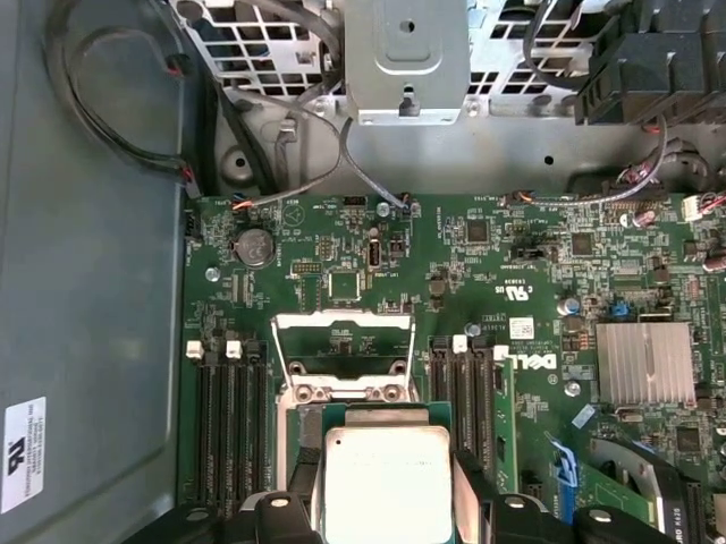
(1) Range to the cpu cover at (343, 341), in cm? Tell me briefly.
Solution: Measured from the camera, the cpu cover at (343, 341) is 24.3 cm away.
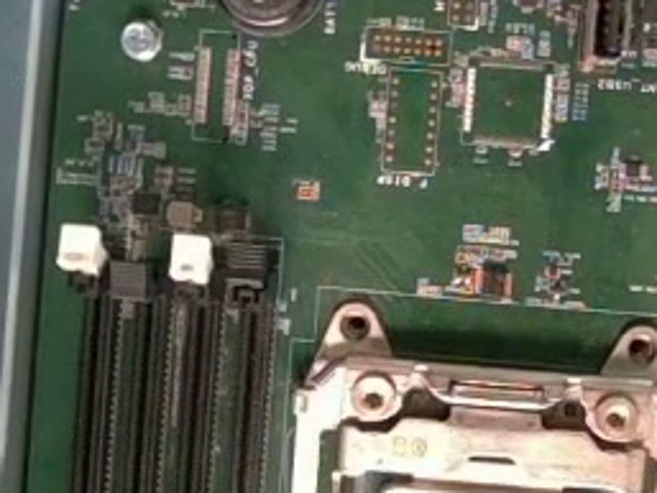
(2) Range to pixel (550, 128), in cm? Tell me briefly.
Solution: Measured from the camera, pixel (550, 128) is 19.3 cm away.
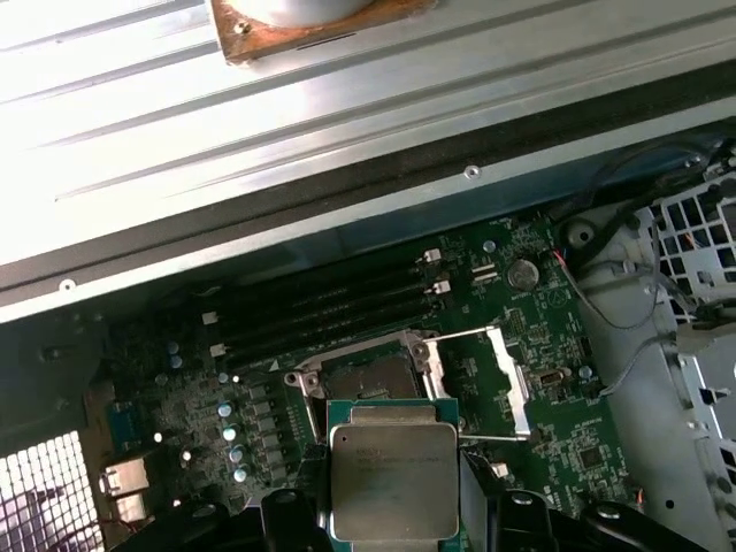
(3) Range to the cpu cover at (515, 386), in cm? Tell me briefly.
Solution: Measured from the camera, the cpu cover at (515, 386) is 28.9 cm away.
